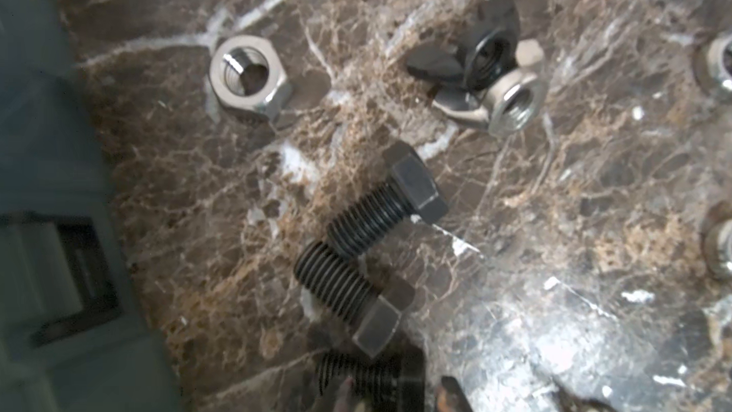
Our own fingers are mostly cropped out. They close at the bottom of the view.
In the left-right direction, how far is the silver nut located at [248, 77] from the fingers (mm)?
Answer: 45 millimetres to the left
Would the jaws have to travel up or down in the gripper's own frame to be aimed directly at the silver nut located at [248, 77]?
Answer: up
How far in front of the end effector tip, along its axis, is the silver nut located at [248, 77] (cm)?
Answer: 5.0 centimetres
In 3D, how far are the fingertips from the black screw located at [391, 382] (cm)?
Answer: 0.3 centimetres
